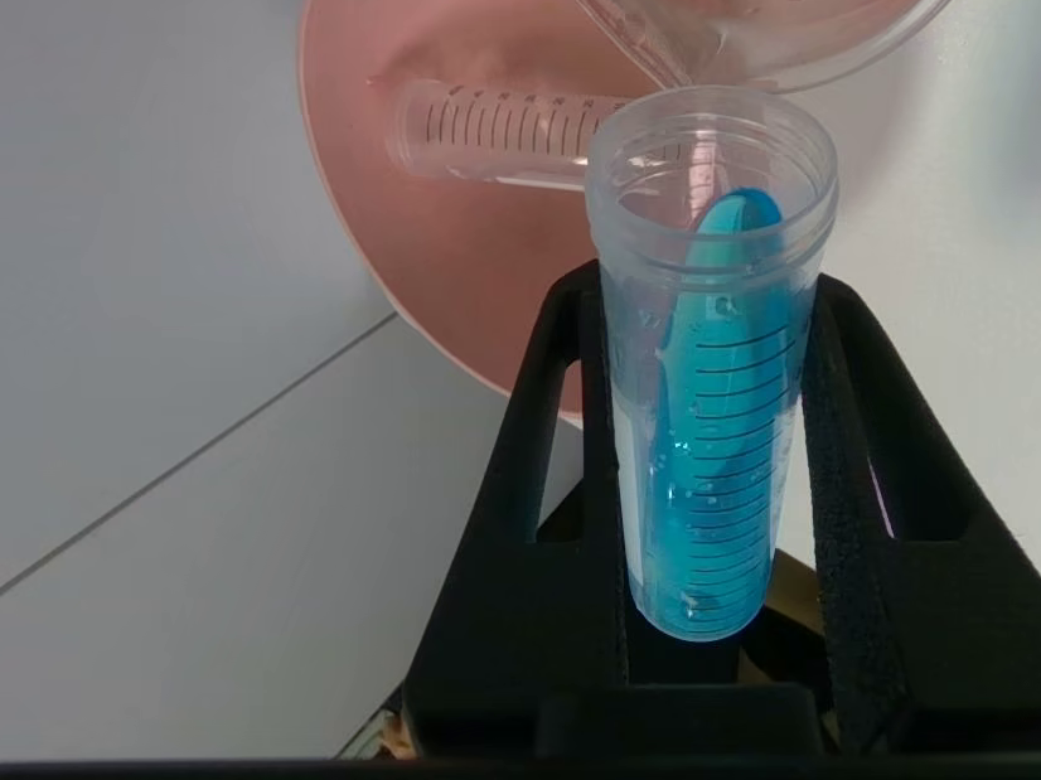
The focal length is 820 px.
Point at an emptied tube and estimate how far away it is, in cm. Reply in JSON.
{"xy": [502, 135], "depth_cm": 24.2}
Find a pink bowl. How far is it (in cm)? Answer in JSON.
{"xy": [440, 3], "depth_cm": 24.0}
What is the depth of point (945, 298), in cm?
25.0
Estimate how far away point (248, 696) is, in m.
0.496
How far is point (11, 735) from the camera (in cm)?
34.3
